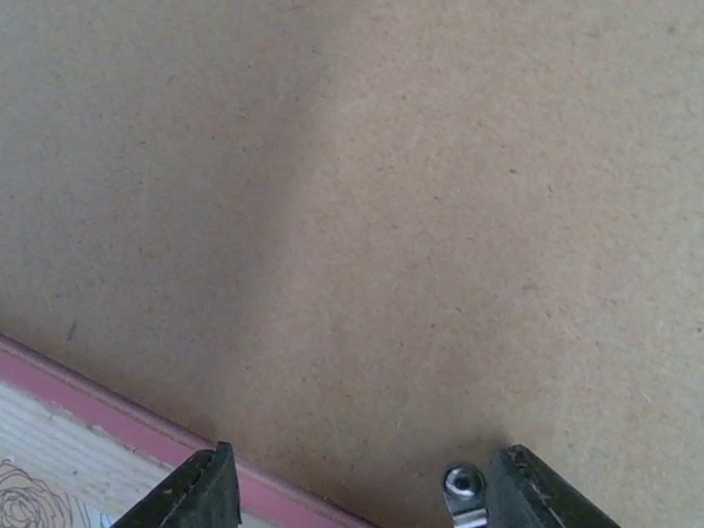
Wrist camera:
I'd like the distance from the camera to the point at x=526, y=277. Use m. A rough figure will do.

~0.09 m

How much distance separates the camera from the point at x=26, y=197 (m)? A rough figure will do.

~0.11 m

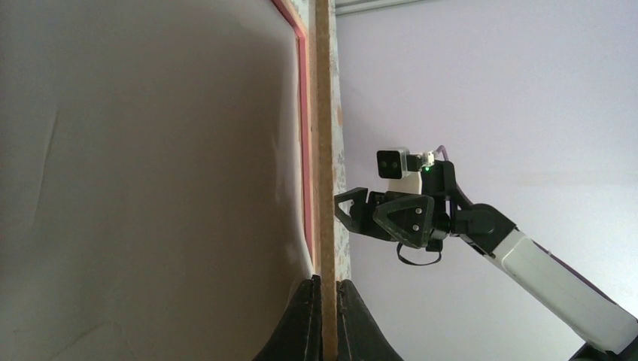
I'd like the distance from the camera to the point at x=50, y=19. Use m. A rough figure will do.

~0.12 m

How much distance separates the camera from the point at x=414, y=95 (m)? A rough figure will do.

~0.72 m

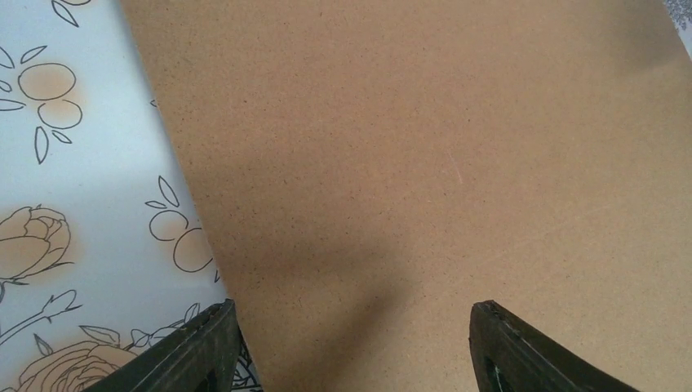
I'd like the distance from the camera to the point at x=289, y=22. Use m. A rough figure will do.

~0.13 m

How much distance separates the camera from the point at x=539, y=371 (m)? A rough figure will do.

~0.06 m

